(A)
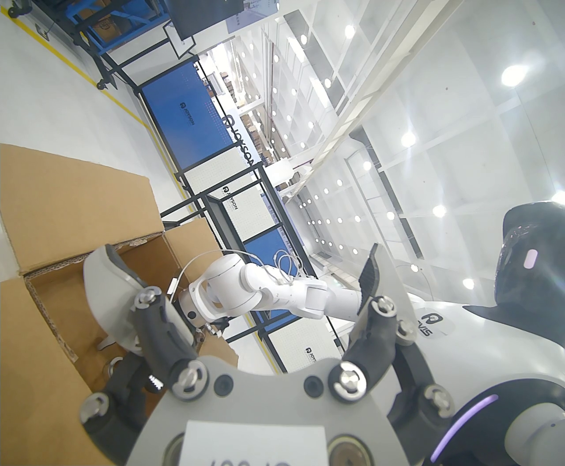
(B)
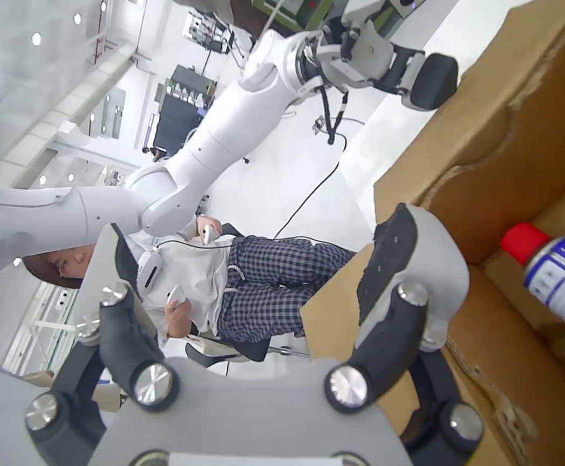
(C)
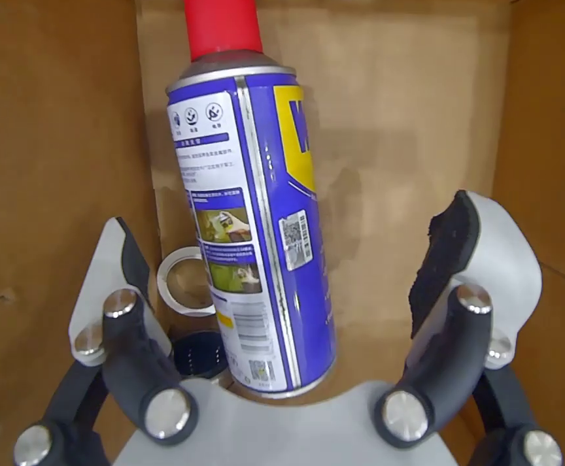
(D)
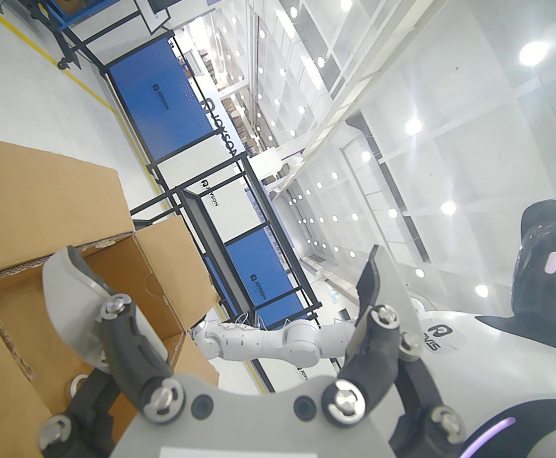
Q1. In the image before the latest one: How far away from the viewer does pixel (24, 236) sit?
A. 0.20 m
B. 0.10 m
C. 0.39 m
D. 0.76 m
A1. B

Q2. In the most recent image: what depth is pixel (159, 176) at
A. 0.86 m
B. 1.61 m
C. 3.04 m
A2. C

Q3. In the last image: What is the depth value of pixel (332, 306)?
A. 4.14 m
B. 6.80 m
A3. B

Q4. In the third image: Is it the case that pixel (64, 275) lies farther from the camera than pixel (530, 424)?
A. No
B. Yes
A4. B

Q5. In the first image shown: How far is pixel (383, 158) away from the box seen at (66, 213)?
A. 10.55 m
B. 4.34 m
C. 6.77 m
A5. C

